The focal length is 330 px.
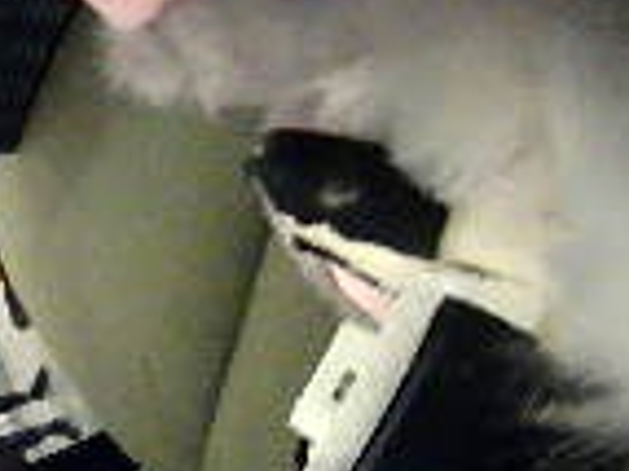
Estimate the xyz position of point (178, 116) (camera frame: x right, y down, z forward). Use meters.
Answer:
(-0.060, -0.056, 0.142)

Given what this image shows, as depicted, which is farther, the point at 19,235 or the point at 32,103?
the point at 19,235

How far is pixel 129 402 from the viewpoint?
7.27 inches

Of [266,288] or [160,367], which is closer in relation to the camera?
[266,288]

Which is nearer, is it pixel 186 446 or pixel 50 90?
pixel 186 446

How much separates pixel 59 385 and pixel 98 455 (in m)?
1.84

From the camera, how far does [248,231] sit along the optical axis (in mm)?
130

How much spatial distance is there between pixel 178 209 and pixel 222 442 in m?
0.12

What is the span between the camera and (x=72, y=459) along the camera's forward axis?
0.23 metres

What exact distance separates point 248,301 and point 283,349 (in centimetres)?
2.6

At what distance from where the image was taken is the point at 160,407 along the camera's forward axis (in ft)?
0.55

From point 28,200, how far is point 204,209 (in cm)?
26.1

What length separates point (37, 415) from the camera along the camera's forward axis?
1.94 metres

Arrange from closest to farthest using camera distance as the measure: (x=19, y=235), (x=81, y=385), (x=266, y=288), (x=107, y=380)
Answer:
(x=266, y=288)
(x=107, y=380)
(x=81, y=385)
(x=19, y=235)

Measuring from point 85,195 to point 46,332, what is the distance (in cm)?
19.3

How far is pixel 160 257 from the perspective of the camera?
0.15 meters

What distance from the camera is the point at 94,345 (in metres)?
0.20

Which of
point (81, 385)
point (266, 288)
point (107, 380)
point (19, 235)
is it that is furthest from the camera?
point (19, 235)

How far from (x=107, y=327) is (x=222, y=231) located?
124 millimetres

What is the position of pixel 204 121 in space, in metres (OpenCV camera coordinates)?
(-0.044, -0.049, 0.134)

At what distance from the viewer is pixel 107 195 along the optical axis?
17.3cm

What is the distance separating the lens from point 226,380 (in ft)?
0.47

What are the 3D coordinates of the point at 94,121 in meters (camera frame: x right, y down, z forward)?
(-0.132, -0.077, 0.180)
